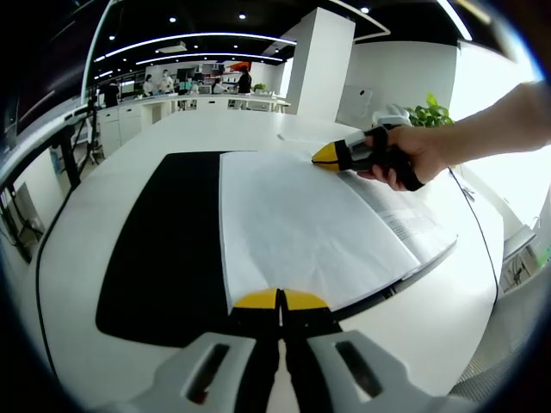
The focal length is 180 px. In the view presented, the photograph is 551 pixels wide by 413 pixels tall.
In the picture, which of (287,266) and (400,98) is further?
(400,98)

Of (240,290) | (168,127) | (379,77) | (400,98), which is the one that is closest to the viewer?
(240,290)

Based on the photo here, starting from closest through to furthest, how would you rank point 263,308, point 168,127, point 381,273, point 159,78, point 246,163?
point 263,308
point 381,273
point 246,163
point 168,127
point 159,78

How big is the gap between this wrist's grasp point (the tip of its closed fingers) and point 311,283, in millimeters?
26

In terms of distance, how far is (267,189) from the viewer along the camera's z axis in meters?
0.23

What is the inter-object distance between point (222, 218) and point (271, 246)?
0.06m

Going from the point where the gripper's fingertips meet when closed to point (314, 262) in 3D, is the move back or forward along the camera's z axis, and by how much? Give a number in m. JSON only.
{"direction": "forward", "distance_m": 0.030}

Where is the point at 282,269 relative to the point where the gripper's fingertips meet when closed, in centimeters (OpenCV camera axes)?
(0.0, -0.9, 2.1)

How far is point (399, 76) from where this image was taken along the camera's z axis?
183.7 cm

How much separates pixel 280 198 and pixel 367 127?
3.25m

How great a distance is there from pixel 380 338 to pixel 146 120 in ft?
9.13

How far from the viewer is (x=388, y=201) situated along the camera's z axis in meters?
0.24

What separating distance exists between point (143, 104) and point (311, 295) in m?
2.55

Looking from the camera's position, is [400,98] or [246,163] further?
[400,98]

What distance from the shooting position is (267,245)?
155 millimetres

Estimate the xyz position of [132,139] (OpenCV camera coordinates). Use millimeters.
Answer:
(-418, -191, 368)

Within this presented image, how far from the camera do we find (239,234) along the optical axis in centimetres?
16.2

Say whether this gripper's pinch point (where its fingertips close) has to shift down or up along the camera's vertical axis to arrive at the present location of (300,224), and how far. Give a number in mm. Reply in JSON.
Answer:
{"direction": "up", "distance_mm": 41}

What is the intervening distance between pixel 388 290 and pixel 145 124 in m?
2.71

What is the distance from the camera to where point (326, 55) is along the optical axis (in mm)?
2005

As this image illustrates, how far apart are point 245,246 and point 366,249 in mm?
115

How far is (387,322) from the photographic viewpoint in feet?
0.34

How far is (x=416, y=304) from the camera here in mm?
116

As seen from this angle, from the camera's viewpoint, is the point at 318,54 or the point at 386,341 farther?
the point at 318,54

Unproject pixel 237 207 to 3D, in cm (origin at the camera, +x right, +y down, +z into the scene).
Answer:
(-4.4, 0.1, 19.3)

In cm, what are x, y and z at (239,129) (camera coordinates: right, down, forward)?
(-11.4, -22.9, 49.8)

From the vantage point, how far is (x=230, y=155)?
0.31 metres
